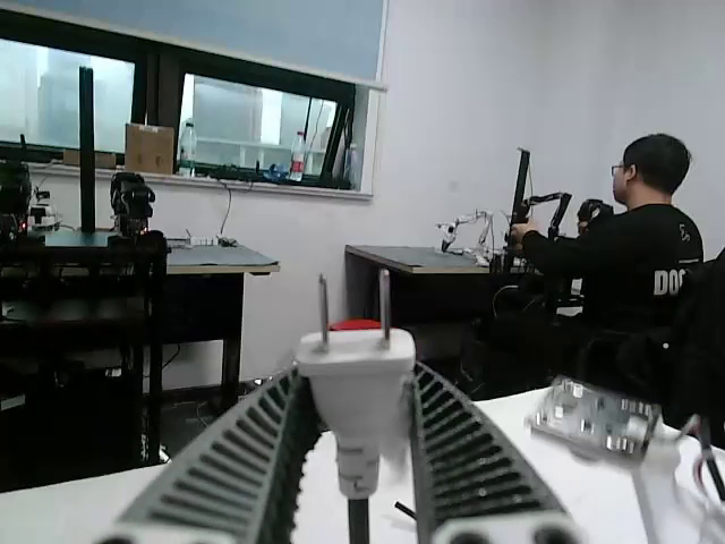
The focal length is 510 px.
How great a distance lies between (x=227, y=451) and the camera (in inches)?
3.60

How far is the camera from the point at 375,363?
111 millimetres

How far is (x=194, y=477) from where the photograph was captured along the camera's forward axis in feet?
0.28

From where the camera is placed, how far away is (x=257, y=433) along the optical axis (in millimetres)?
97

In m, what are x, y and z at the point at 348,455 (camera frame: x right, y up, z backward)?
(-0.001, -0.044, -0.121)

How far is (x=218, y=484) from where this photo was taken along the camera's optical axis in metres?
0.09

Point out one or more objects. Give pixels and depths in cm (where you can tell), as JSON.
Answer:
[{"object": "clear block", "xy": [595, 418]}, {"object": "white two-prong plug", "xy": [350, 363], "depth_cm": 11.2}]

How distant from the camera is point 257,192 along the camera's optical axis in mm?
2056

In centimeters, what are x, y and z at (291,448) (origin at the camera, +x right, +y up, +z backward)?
(-1.1, -3.4, -9.7)

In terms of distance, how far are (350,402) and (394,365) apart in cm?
1.3

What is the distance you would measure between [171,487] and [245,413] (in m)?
0.02

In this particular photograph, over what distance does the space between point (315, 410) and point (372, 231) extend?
221.5 cm

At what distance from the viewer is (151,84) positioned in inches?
73.24

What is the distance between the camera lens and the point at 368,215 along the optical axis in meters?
2.30
